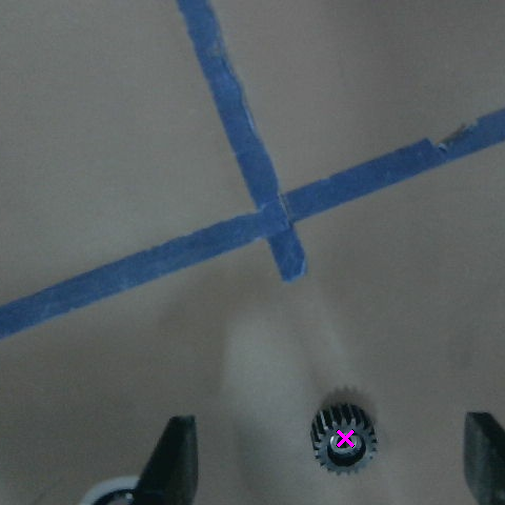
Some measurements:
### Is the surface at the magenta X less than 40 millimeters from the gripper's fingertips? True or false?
True

